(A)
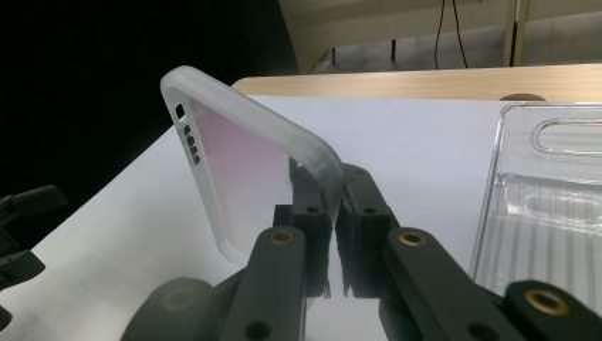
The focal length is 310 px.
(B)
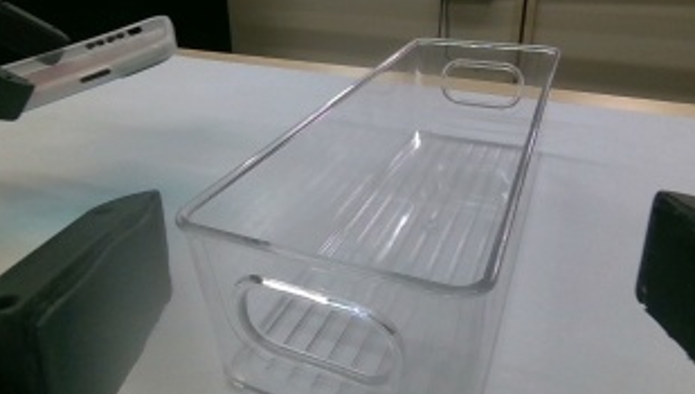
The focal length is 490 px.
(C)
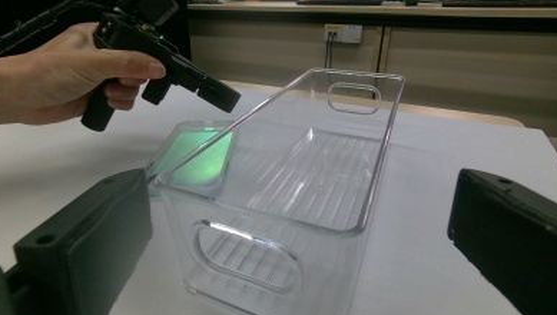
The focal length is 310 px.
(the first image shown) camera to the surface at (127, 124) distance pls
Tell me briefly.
It's 0.875 meters away.

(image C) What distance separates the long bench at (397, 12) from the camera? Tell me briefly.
Around 1.223 meters.

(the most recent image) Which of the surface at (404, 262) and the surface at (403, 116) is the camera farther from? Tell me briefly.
The surface at (403, 116) is the more distant one.

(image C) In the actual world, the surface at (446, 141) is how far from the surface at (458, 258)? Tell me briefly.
I get 0.183 meters.

